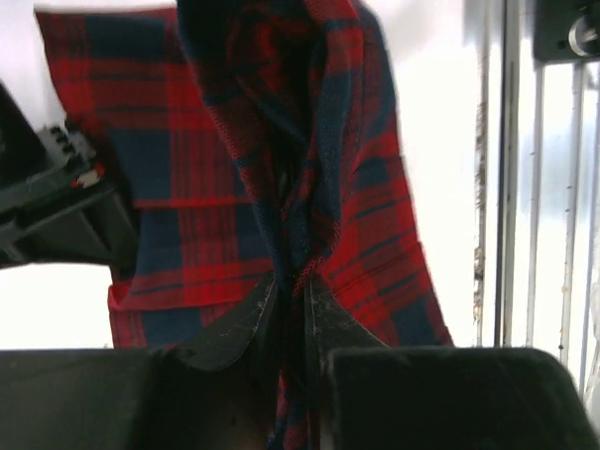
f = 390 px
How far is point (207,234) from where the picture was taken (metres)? 0.255 metres.
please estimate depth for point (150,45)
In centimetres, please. 24.5 centimetres.
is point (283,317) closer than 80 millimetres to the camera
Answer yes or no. No.
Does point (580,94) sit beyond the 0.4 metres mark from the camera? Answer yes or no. No.
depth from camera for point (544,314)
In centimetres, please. 31.3 centimetres.
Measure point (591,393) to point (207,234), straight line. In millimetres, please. 351 millimetres.
